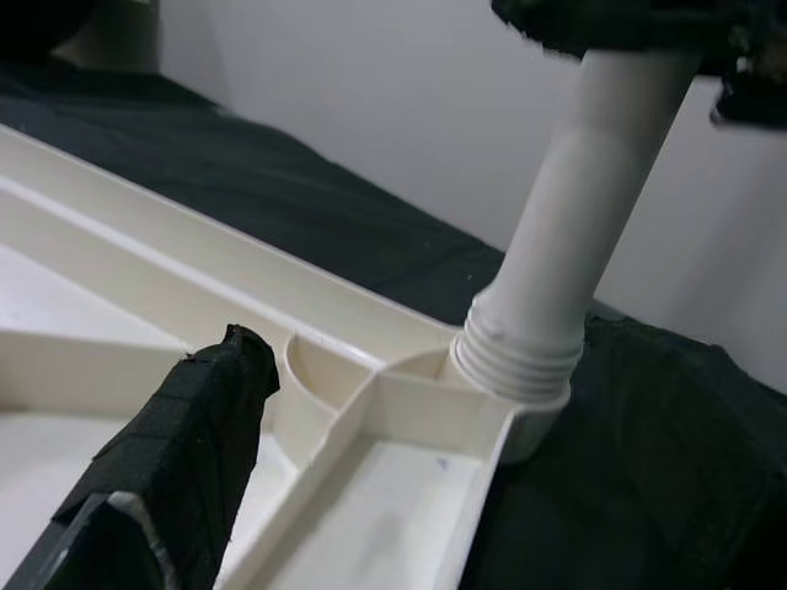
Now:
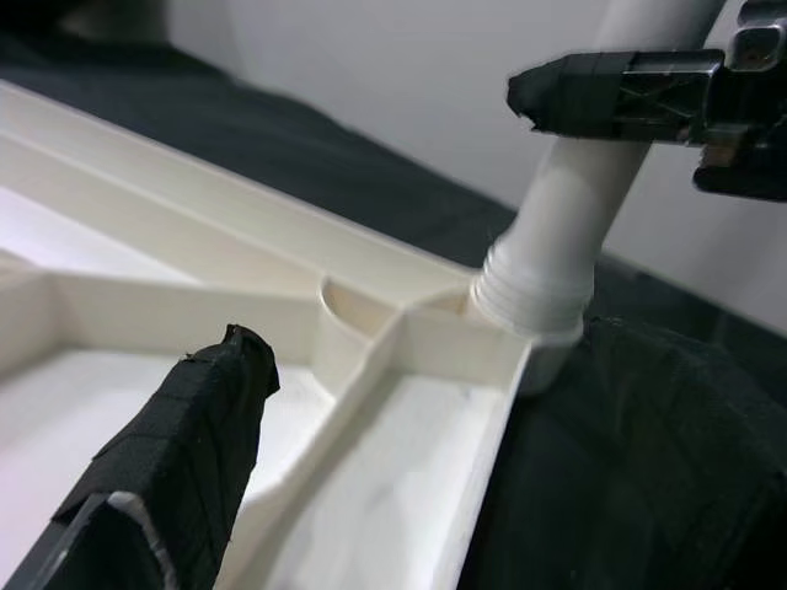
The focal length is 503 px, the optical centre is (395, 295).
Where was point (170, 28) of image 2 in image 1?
[162, 58]
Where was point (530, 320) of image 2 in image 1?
[514, 383]
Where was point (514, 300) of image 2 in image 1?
[496, 362]
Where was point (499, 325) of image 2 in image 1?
[481, 388]
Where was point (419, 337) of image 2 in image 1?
[394, 402]
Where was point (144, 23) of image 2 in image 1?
[134, 54]
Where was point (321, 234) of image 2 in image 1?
[295, 284]
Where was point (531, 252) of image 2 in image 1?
[515, 312]
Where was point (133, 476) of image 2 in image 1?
on the gripper
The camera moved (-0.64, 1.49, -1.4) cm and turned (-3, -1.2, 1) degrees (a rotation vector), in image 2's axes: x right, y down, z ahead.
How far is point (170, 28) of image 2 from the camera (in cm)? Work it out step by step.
Match in image 1: (162, 58)
Lens distortion: small
Corrected for the turn = (162, 58) rotated by (3, 1.2, -1) degrees = (164, 32)
Parallax in x = 164 - 170 = -6 px, too small to triangulate
Depth by eye ~ 86.7 cm
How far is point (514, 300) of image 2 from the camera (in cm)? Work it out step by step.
Match in image 1: (496, 362)
Lens distortion: small
Corrected for the turn = (496, 362) rotated by (3, 1.2, -1) degrees = (507, 334)
Parallax in y = 334 - 300 = 34 px
Pixels from centre = 334 - 295 = 39 px
Depth = (focal length * move down - pixels from centre * move ahead) / parallax = (503 * 1.49 - 39 * (-1.4)) / 34 = (749.47 - (-54.6)) / 34 = 804.07 / 34 = 23.6 cm
